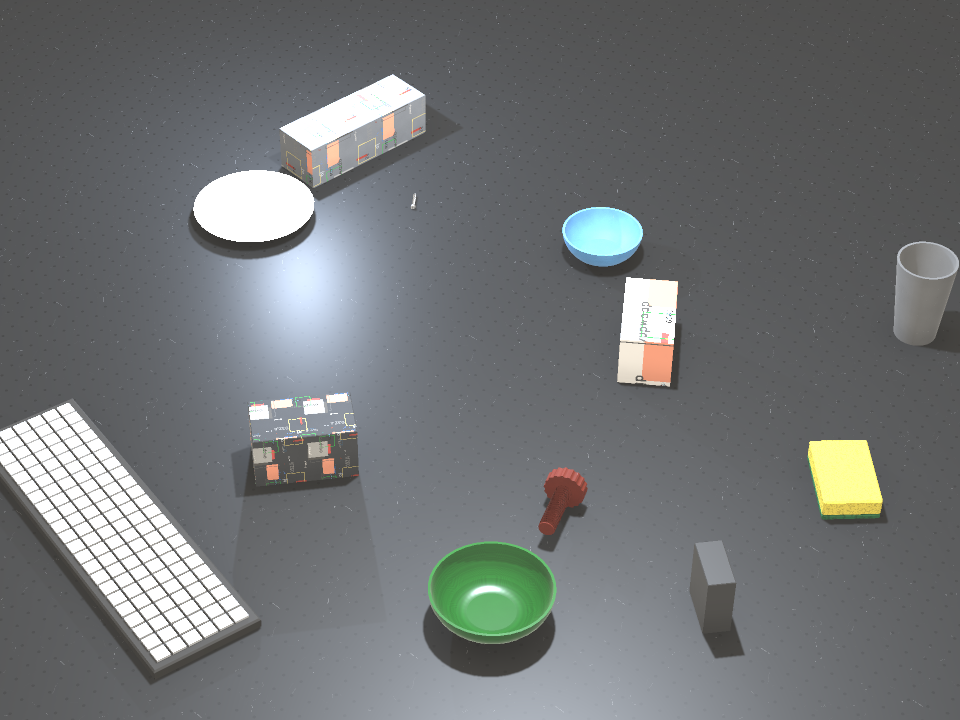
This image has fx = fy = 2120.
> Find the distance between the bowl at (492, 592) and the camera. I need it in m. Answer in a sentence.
It's 2.31 metres away.
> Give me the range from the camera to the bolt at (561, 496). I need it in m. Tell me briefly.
Depth: 2.38 metres.
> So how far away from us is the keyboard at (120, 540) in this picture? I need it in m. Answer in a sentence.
It's 2.34 metres away.
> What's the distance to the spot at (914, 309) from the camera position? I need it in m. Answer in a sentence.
The camera is 2.60 metres from the spot at (914, 309).
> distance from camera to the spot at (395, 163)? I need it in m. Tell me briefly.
About 2.92 metres from the camera.
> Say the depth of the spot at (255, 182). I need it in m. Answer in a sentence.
Its depth is about 2.87 metres.
